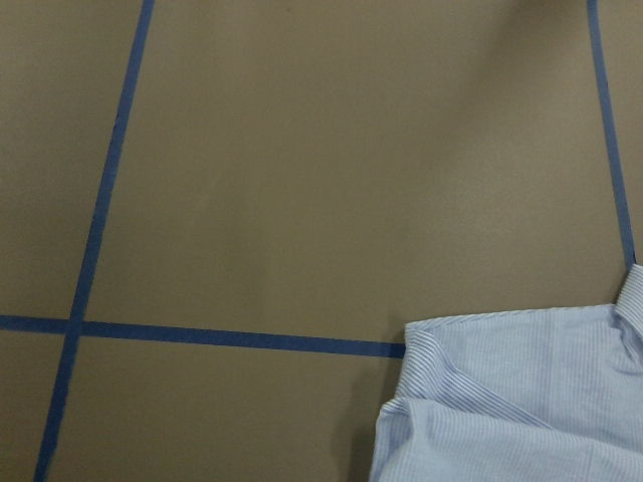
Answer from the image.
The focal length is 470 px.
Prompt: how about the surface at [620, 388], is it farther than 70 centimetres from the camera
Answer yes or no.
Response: no

